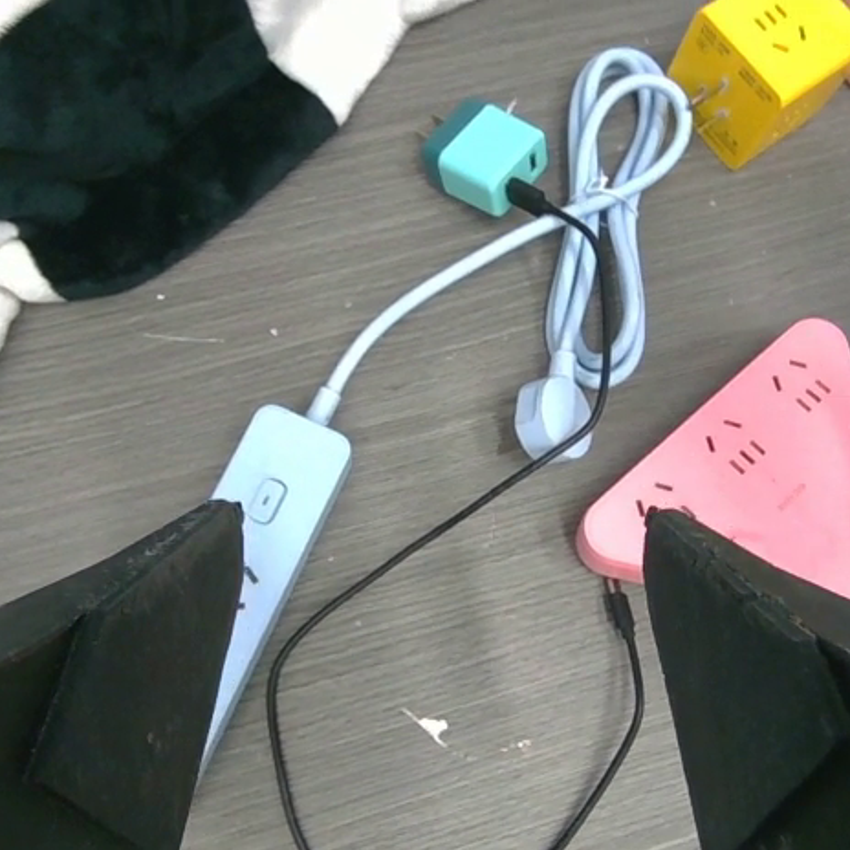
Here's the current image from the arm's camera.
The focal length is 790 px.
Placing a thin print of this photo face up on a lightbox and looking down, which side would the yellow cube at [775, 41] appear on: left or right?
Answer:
right
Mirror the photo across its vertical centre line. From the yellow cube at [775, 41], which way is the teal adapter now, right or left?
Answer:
right
